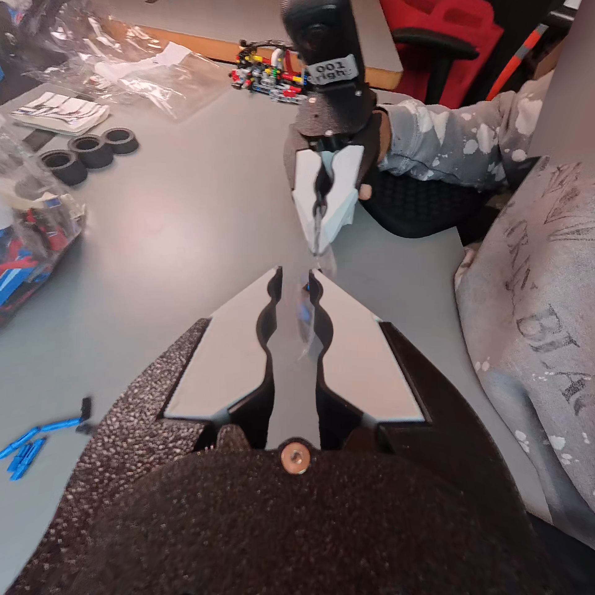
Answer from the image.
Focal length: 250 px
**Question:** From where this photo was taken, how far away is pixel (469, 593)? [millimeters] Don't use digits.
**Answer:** Thirty-seven millimetres

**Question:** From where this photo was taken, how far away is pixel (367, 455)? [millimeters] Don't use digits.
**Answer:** Fifty-two millimetres

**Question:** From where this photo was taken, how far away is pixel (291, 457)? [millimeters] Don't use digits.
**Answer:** Fifty-three millimetres

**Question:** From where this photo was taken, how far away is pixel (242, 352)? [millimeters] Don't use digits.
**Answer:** Eighty-two millimetres

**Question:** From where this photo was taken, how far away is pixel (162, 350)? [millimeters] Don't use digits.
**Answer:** Two hundred twenty-three millimetres

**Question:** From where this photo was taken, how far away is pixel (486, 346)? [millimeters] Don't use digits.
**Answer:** Two hundred thirty-two millimetres

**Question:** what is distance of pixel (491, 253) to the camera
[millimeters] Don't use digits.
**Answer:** Two hundred seventy-one millimetres

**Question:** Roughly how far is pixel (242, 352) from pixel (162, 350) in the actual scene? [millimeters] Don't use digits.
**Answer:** One hundred seventy-seven millimetres

